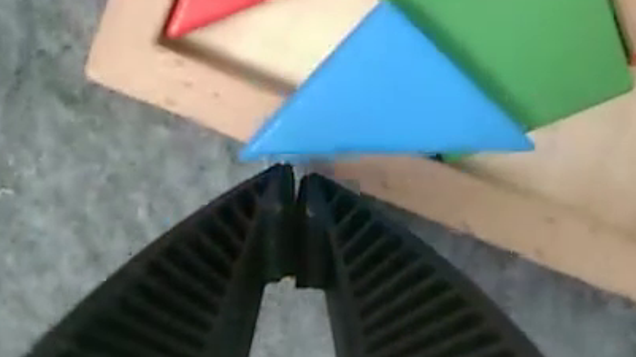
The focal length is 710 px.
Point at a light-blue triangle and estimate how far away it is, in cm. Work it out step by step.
Location: (386, 107)
Edge pixels: (380, 4), (387, 153)
Size in pixels = sqrt((387 - 380)**2 + (153 - 4)**2) = 149 px
Actual size ~ 2.5 cm
Distance from the camera = focal length * actual size / size in pixels = 710 * 2.5 / 149 = 11.9 cm
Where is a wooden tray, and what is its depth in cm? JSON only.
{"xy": [140, 38], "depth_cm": 11.9}
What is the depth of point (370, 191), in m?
0.125
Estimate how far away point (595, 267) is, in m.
0.129
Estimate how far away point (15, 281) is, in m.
0.134
